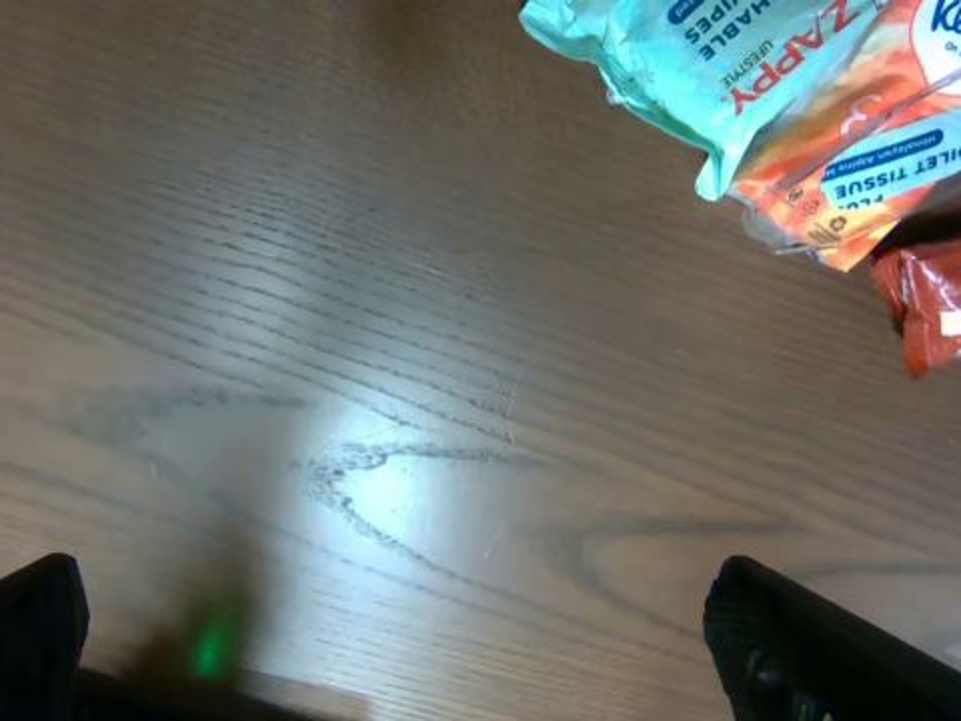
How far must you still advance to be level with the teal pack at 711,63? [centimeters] 11.9 centimetres
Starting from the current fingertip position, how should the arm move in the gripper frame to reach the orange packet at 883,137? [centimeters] right by 14.1 centimetres, then up by 4.9 centimetres, then forward by 12.4 centimetres
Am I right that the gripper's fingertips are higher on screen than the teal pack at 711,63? no
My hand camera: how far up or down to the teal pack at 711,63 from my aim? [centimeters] up by 6.8 centimetres
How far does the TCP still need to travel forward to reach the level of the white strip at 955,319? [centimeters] 12.5 centimetres
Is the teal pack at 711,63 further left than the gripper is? no
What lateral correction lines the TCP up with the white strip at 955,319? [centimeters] right by 18.4 centimetres
